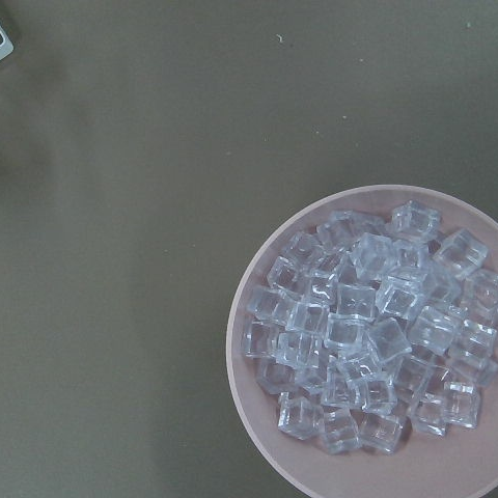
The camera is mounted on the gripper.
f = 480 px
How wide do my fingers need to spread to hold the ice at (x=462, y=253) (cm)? approx. 2.8 cm
